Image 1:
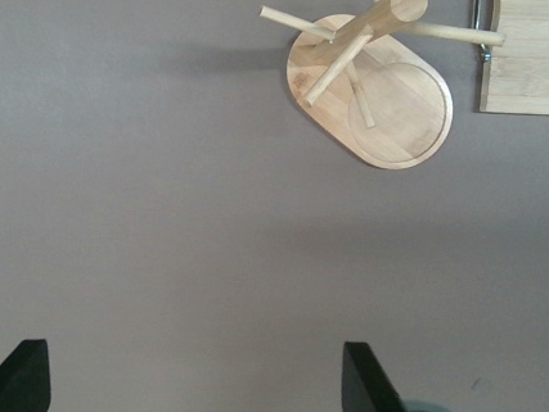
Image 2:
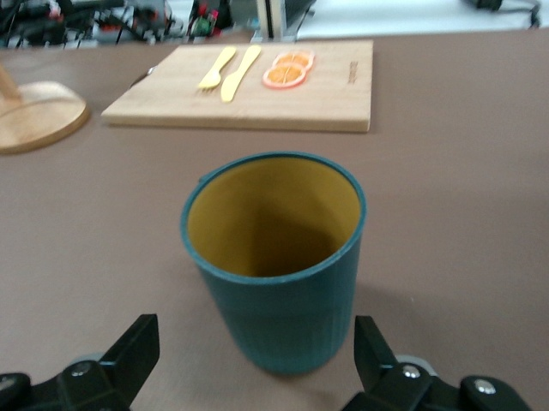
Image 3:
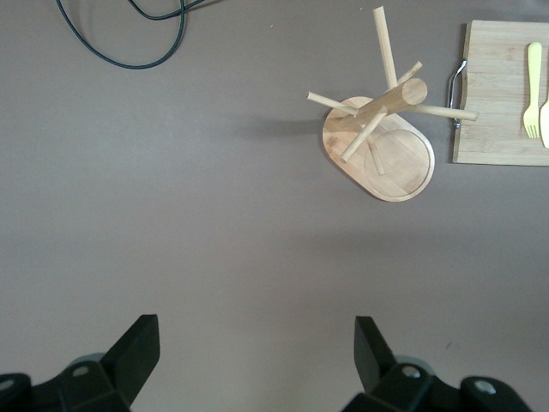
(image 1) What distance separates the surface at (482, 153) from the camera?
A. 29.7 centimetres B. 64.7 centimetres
B

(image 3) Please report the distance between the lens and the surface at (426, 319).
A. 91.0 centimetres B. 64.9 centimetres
B

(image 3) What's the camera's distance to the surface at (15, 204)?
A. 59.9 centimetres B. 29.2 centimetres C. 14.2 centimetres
A

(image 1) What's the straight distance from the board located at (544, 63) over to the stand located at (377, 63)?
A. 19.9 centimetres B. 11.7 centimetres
A

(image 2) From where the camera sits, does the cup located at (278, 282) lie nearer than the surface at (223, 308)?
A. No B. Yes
B

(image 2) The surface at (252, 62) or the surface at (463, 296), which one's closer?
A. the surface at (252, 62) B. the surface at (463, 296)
B

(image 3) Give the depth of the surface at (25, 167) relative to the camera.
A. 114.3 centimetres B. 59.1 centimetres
B

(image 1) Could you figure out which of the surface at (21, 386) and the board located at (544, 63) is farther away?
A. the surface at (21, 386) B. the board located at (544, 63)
B

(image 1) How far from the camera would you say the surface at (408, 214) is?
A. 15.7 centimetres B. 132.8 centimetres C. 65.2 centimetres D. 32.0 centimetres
C

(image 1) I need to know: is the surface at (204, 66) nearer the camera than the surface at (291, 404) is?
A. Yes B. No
A

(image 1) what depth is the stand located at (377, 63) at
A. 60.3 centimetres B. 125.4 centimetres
A

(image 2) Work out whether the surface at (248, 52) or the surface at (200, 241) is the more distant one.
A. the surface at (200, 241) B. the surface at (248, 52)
B

